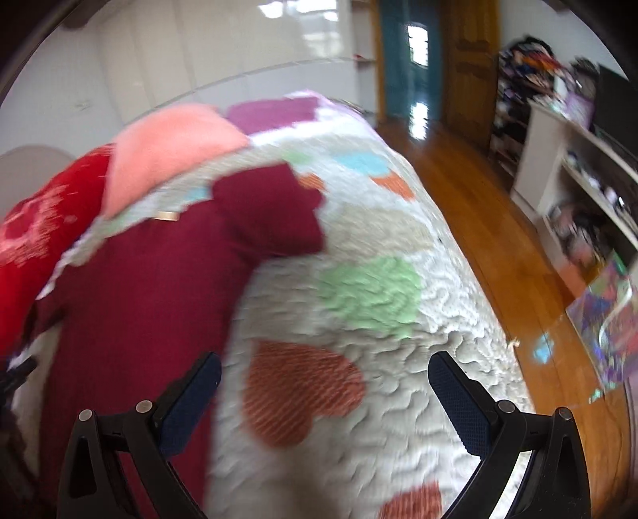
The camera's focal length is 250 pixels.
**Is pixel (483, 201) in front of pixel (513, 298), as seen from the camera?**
no

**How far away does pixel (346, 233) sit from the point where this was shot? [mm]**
Maybe 281 mm.

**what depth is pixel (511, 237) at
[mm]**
About 1032 mm.

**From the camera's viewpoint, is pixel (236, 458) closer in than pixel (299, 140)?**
yes

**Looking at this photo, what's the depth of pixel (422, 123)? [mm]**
Its depth is about 2243 mm.

